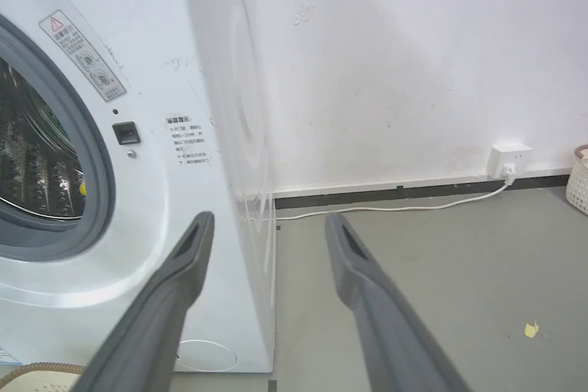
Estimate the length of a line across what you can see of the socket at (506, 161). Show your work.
Actual size ≈ 10.8 cm
Edge pixels: (488, 161), (529, 161)
Apparent size = 529 - 488 = 41 px
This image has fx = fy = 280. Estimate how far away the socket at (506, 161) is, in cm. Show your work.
Depth = focal length * actual size / apparent size = 280 * 10.8 / 41 = 73.8 cm
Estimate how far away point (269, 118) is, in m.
0.789
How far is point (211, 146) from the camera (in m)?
0.260
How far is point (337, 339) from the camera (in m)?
0.567
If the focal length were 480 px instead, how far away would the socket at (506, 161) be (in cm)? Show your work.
Depth = focal length * actual size / apparent size = 480 * 10.8 / 41 = 126.4 cm
